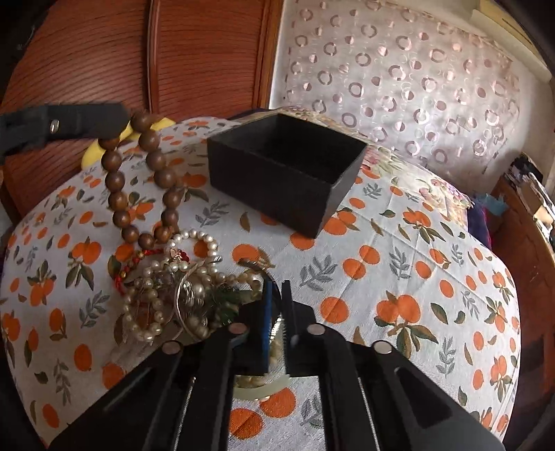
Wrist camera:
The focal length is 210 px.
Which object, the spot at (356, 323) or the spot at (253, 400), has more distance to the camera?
spot at (356, 323)
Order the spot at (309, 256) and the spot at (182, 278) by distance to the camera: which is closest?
spot at (182, 278)
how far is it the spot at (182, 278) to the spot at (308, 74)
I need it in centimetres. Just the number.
225.2
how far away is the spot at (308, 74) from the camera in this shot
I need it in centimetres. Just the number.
166.5
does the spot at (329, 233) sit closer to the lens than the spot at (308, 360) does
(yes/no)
no
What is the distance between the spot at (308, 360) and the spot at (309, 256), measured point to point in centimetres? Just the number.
10.7
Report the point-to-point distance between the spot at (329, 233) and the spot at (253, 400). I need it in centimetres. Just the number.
14.9
